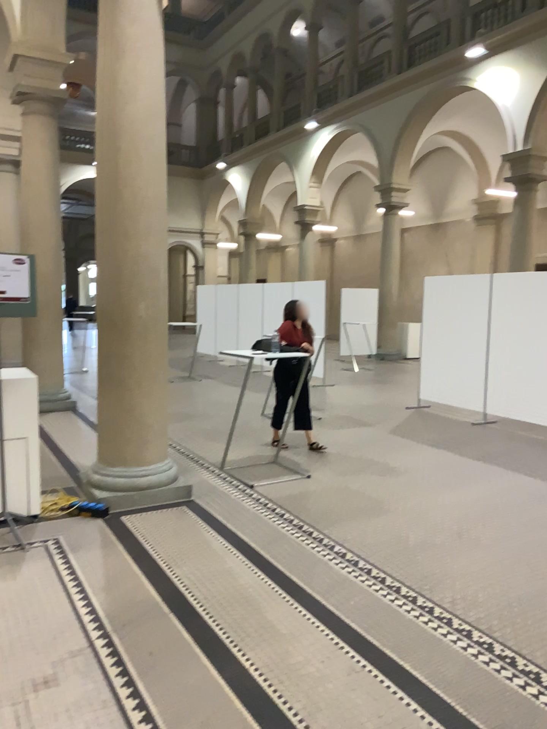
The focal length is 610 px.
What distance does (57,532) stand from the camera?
397 centimetres

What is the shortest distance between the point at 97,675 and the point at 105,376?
244 centimetres

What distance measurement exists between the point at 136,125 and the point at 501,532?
3820 millimetres

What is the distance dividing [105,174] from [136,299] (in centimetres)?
93

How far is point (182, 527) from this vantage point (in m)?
4.09

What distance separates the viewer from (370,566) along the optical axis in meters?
3.57

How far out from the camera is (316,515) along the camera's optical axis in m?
4.40

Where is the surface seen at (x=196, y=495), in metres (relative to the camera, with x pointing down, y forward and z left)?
(1.08, 4.73, 0.59)

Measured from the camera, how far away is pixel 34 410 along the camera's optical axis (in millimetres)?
4148

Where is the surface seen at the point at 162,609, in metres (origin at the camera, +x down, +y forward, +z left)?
(1.26, 3.02, 0.55)

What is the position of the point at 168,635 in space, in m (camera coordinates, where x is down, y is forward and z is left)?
(1.28, 2.80, 0.48)

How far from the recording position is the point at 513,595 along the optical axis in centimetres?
322

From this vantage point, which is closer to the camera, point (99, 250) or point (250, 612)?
point (250, 612)

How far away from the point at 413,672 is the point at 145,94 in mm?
3948

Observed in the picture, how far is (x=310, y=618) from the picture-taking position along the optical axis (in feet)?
9.76

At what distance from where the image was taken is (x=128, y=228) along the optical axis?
14.5 ft

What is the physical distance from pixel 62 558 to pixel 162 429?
1.33 meters

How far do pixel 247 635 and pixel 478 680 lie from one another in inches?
39.8

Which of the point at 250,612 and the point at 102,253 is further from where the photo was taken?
the point at 102,253

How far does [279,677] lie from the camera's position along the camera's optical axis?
2.49 meters
